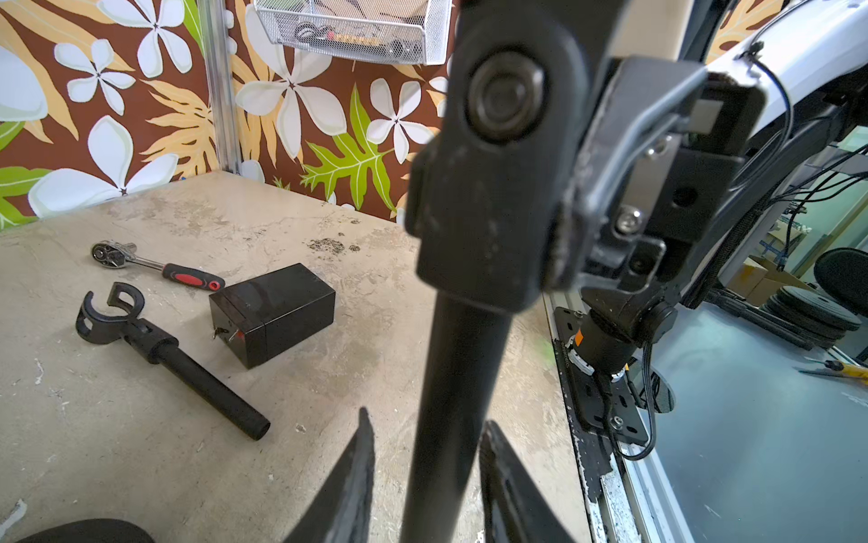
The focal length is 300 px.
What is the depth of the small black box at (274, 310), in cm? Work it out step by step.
Physical size ≈ 8.0 cm
Edges: (257, 276), (292, 346)
Size in pixels = √((292 − 257)² + (346 − 276)²) = 78 px
Distance = focal length × physical size / size in pixels = 300 × 8.0 / 78 = 30.8 cm
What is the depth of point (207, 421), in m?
0.249
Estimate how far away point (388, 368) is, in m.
0.332
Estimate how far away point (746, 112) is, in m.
0.094
